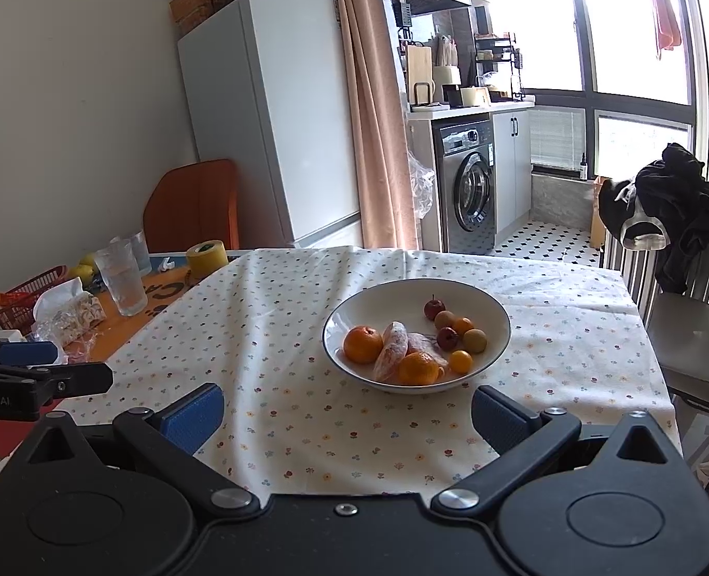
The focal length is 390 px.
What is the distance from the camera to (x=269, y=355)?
0.475 meters

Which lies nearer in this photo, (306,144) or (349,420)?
(349,420)

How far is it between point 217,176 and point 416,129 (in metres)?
0.938

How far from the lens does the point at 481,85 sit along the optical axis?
251.7 cm

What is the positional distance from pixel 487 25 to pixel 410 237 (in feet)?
7.110

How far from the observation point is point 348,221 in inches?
56.78

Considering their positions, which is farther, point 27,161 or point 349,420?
point 27,161

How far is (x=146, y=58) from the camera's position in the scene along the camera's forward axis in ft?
3.876

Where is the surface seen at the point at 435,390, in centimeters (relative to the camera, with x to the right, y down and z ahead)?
(7.7, 9.6, 35.0)

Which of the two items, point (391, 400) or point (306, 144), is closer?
point (391, 400)

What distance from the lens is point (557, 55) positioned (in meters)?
2.178

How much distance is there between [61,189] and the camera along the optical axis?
42.78 inches

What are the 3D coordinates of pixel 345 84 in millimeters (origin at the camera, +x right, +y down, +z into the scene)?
(-31, -740, 1271)

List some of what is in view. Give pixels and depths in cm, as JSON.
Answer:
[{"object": "orange chair", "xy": [195, 202], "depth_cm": 132.1}, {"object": "red basket", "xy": [26, 303], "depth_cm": 60.8}, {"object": "white bowl", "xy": [490, 315], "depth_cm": 43.4}, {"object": "yellow tape roll", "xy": [206, 258], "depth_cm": 72.0}]

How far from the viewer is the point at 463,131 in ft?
6.062

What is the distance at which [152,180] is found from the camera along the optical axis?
4.509ft

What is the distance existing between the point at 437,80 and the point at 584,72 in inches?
45.98

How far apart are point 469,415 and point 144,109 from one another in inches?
61.06
